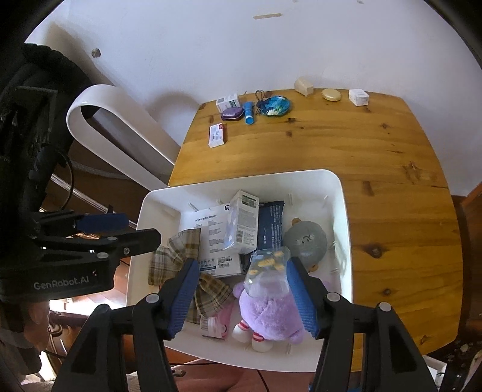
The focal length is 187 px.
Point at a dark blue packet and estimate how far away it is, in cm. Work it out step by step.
Location: (270, 223)
Edges: (257, 224), (281, 225)
Size in pixels = sqrt((281 - 257)^2 + (225 - 224)^2) = 24 px
Actual size: about 3.3 cm
Distance from the camera = focal length * actual size / size in pixels = 187 * 3.3 / 24 = 25.7 cm
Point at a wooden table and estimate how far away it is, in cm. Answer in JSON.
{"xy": [331, 144], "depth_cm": 32.9}
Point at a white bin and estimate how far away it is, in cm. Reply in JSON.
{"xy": [314, 193], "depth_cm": 26.1}
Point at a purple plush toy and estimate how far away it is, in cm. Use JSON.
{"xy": [268, 310], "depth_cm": 18.7}
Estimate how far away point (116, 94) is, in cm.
28.1
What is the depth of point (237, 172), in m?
0.36
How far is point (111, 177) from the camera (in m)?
0.67
